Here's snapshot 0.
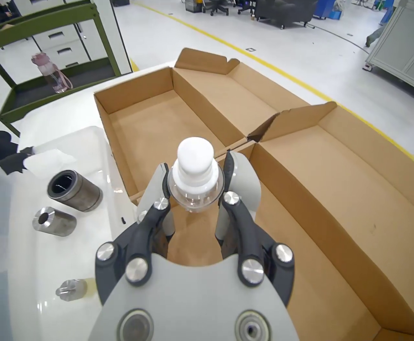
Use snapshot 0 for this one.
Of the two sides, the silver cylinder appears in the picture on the left.
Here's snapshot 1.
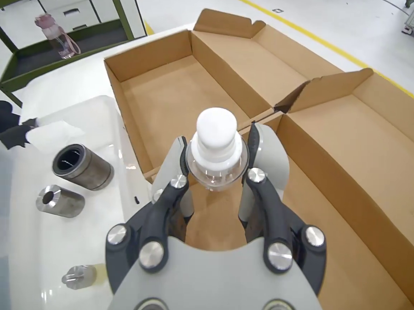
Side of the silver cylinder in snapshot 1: left.
